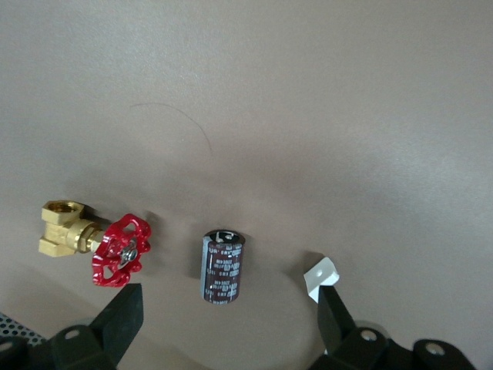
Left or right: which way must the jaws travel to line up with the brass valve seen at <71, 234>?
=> left
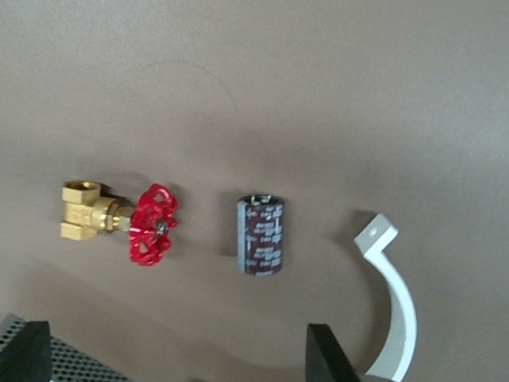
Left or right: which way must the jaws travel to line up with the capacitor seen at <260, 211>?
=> right
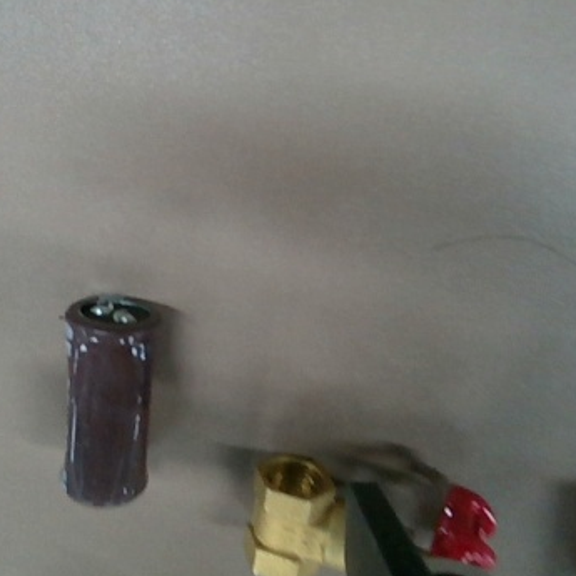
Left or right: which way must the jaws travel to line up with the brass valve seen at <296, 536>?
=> right
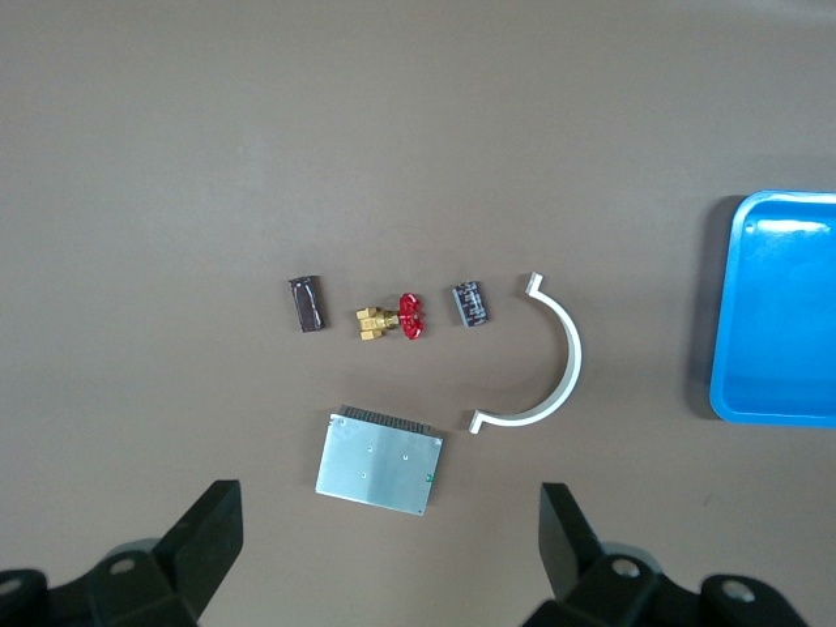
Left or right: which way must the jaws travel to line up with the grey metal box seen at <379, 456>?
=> left
